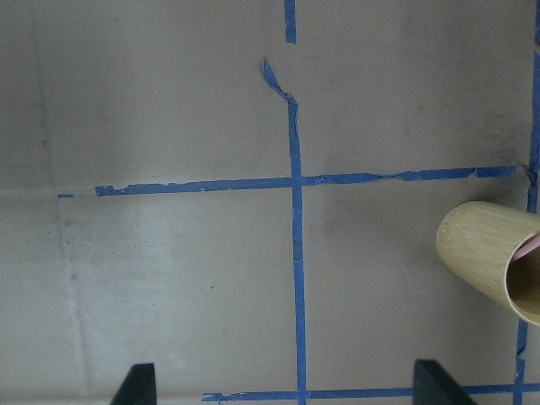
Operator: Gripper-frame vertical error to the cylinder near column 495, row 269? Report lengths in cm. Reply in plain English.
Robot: Roughly 0.5 centimetres up.
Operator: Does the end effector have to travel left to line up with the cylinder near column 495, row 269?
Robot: No.
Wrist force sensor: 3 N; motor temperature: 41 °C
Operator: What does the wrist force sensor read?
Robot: 3 N
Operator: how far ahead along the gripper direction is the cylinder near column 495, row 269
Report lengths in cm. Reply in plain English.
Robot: About 15.9 centimetres, forward only.
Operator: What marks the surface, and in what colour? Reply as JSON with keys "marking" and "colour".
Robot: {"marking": "tape", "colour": "blue"}
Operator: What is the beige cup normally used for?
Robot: Holding drinks
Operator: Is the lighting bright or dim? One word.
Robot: Dim
